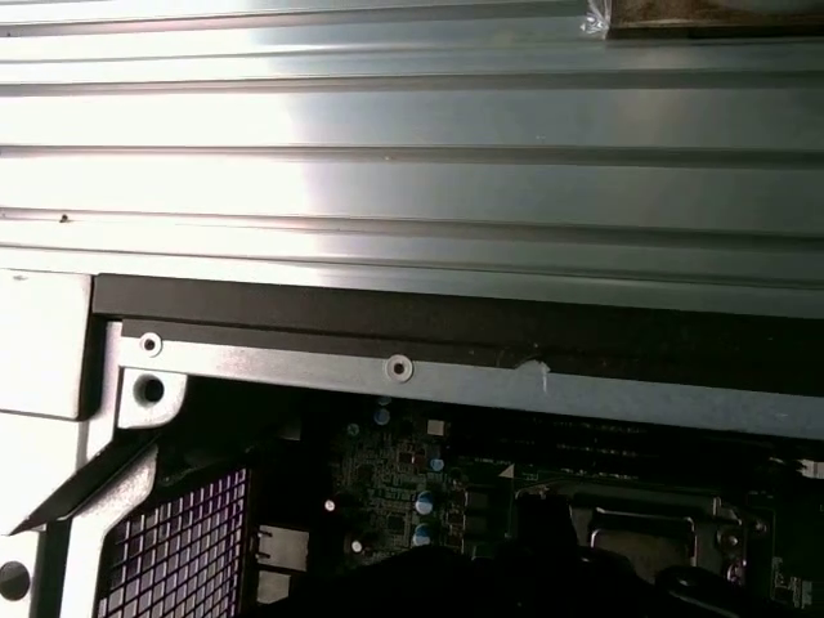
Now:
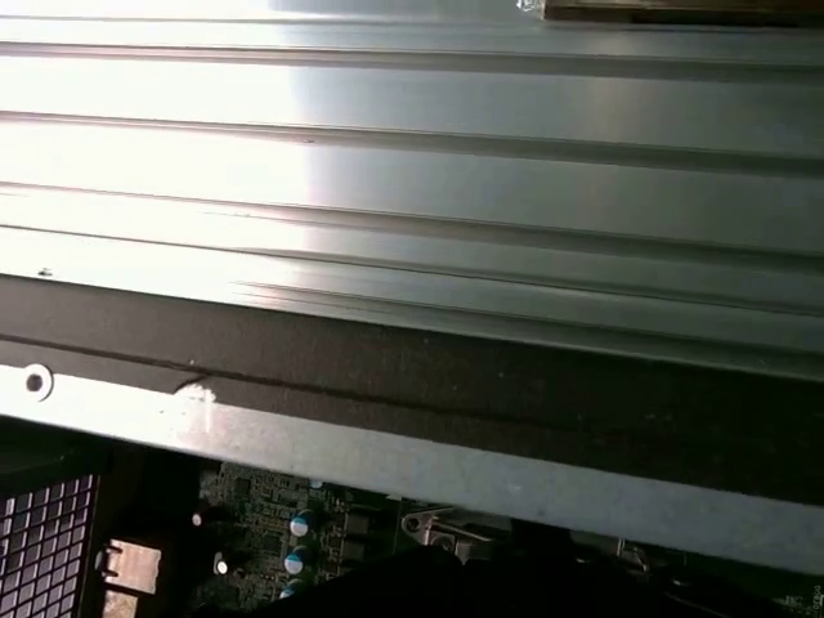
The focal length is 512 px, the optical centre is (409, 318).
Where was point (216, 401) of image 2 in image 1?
[551, 371]
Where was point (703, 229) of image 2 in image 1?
[766, 221]
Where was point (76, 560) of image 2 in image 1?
[237, 544]
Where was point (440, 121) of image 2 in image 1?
[519, 136]
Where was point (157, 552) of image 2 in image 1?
[306, 534]
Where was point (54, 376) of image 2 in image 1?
[414, 363]
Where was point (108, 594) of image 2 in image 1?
[262, 573]
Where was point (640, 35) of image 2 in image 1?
[697, 49]
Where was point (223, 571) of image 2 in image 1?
[357, 549]
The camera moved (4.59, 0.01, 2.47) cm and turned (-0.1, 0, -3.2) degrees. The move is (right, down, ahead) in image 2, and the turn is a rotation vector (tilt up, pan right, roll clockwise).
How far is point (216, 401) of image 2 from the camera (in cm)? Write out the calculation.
Match in image 1: (551, 371)
Lens distortion: small
With the camera's turn undone = (551, 371) rotated by (0.1, 0, 3.2) degrees = (548, 378)
Disparity in x = 548 − 216 = 332 px
Pixels from centre = 548 − 409 = 139 px
Depth = (focal length × move right − pixels from centre × move ahead) / disparity = (512 × 4.59 − 139 × 2.47) / 332 = (2350.08 − 343.33) / 332 = 2006.75 / 332 = 6.0 cm
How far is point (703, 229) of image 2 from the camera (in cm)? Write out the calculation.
Match in image 1: (766, 221)
Lens distortion: small
With the camera's turn undone = (766, 221) rotated by (0.1, 0, 3.2) degrees = (771, 240)
Disparity in x = 771 − 703 = 68 px
Pixels from centre = 771 − 409 = 362 px
Depth = (focal length × move right − pixels from centre × move ahead) / disparity = (512 × 4.59 − 362 × 2.47) / 68 = (2350.08 − 894.14) / 68 = 1455.94 / 68 = 21.4 cm
